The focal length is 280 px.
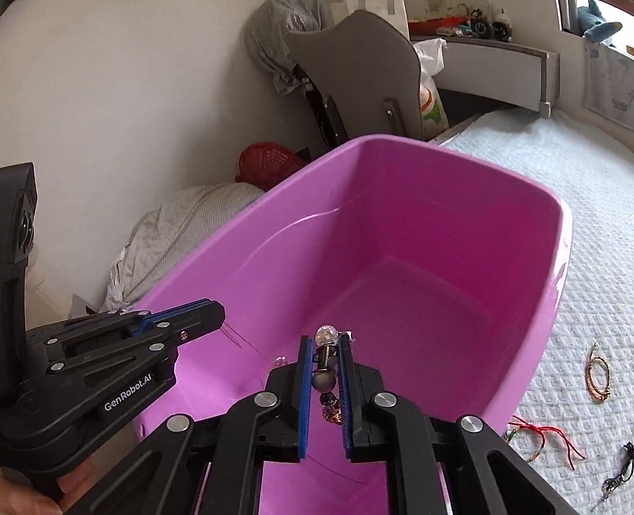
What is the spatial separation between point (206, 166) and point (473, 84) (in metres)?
1.064

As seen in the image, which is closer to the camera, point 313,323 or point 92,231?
point 313,323

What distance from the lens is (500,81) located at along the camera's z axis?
22.91 inches

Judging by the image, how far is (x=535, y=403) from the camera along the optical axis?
21.1cm

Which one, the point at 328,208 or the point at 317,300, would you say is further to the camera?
the point at 317,300

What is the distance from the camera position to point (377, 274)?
1.302ft

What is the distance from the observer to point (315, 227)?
0.314 metres

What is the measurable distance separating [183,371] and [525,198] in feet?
1.210

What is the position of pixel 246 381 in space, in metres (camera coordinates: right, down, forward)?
(-0.090, 0.156, 0.322)

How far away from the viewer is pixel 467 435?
0.183 feet

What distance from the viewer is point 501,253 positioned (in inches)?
9.92

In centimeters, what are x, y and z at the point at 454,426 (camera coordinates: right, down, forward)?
(4.1, 4.9, 6.4)

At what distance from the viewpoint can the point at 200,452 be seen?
0.059 metres

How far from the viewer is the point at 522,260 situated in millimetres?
227

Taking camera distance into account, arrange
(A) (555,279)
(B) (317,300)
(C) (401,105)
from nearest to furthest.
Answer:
(A) (555,279), (B) (317,300), (C) (401,105)

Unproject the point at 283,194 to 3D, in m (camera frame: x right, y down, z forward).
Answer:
(-0.033, -0.062, 0.271)

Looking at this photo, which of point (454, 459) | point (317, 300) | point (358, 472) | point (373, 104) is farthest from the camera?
point (373, 104)

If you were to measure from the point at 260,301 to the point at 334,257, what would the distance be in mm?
110

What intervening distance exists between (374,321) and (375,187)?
6.69 inches

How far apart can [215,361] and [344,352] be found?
8.89 inches

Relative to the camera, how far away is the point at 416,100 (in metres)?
0.626

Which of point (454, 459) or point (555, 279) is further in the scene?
point (555, 279)

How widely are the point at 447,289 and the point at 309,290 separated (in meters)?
0.185
